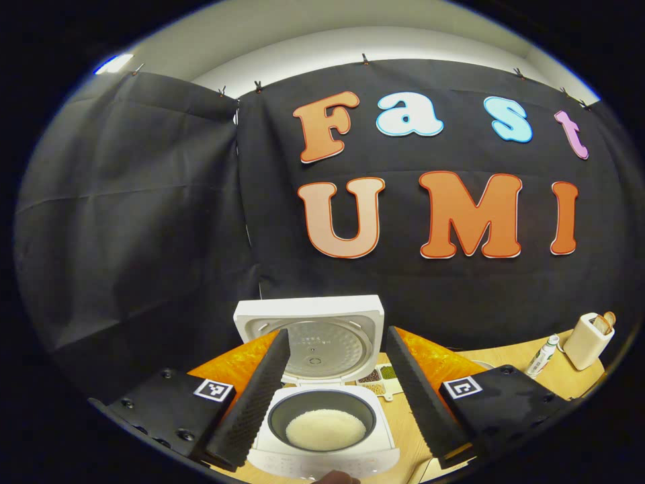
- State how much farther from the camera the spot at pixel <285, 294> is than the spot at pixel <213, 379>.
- About 0.885 meters.
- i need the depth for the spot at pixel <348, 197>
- About 0.716 meters.
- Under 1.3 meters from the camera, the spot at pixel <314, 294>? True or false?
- True.
